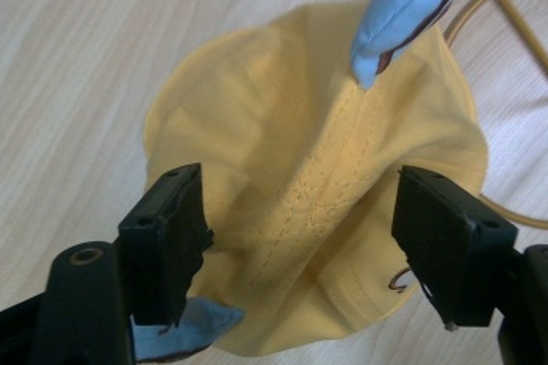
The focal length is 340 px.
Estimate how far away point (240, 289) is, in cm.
9.4
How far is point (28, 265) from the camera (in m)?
0.248
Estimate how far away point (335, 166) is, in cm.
8.8
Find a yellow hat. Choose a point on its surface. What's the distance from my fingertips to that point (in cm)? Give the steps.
Where the fingertips would meet: at (300, 198), depth ≈ 11.2 cm
Yellow hat: at (306, 185), depth ≈ 8.8 cm
Forward = object depth − fingertip depth = 8.8 − 11.2 = -2.4 cm
Right of the fingertips ≈ -0.1 cm
Down from the fingertips ≈ -0.5 cm
Distance = √(forward² + right² + down²) = √((-2.4)² + (-0.1)² + (-0.5)²) = 2.5 cm
